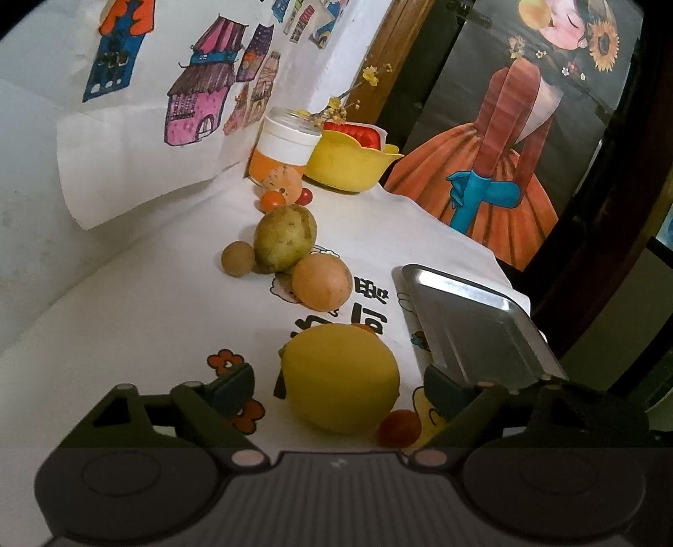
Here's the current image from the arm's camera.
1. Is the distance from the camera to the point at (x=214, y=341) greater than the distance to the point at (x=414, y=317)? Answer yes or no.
no
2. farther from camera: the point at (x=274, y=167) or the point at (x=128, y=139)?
point at (x=274, y=167)
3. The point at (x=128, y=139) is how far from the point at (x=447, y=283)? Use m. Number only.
0.360
